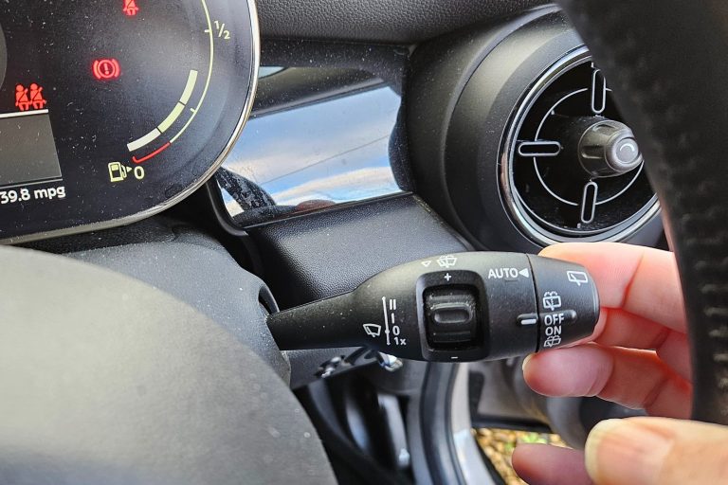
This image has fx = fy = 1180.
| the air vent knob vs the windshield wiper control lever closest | windshield wiper control lever |
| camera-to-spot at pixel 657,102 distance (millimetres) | 317 |
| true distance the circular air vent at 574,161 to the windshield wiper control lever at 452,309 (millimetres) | 159 |
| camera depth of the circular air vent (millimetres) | 534 |
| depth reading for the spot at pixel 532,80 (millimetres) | 520 |
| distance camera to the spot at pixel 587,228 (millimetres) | 562 |
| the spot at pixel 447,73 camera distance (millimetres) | 539 |
